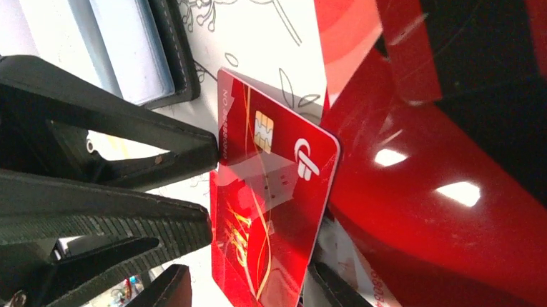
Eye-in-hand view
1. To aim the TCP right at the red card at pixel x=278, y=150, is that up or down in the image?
up
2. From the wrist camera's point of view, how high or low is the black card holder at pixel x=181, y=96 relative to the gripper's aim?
up: 1.8 inches
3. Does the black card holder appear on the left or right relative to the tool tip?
left
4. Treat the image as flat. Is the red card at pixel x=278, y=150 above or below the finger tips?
above
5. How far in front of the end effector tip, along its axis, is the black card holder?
1.9 inches
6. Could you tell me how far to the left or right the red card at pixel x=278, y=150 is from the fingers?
right: 0.3 inches
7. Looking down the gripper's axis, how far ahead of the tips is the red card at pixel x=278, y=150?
0.3 inches
